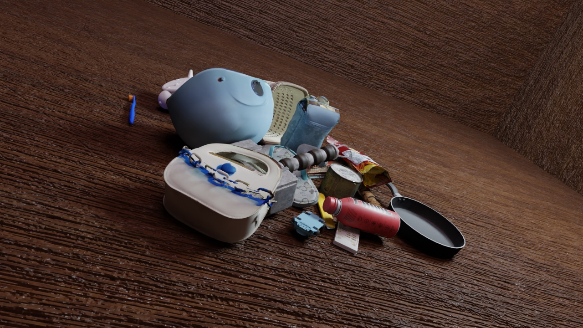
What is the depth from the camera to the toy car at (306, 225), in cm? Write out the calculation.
Edge pixels: (292, 223), (325, 223)
Physical size across the view ≈ 6.7 cm
Apparent size = 325 - 292 = 33 px
Focal length ≈ 420 px
Depth = focal length · physical size / apparent size = 420 · 6.7 / 33 = 85.3 cm
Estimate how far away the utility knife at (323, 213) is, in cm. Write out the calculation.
Edge pixels: (319, 192), (333, 229)
Physical size across the view ≈ 8.9 cm
Apparent size = √((333 - 319)² + (229 - 192)²) = 40 px
Depth = focal length · physical size / apparent size = 420 · 8.9 / 40 = 93.5 cm
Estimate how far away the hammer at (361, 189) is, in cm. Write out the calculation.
Edge pixels: (335, 161), (379, 206)
Physical size across the view ≈ 17.7 cm
Apparent size = √((379 - 335)² + (206 - 161)²) = 63 px
Depth = focal length · physical size / apparent size = 420 · 17.7 / 63 = 118.0 cm
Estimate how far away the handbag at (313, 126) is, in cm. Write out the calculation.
Edge pixels: (322, 96), (295, 151)
Physical size across the view ≈ 17.2 cm
Apparent size = √((322 - 295)² + (151 - 96)²) = 61 px
Depth = focal length · physical size / apparent size = 420 · 17.2 / 61 = 118.4 cm
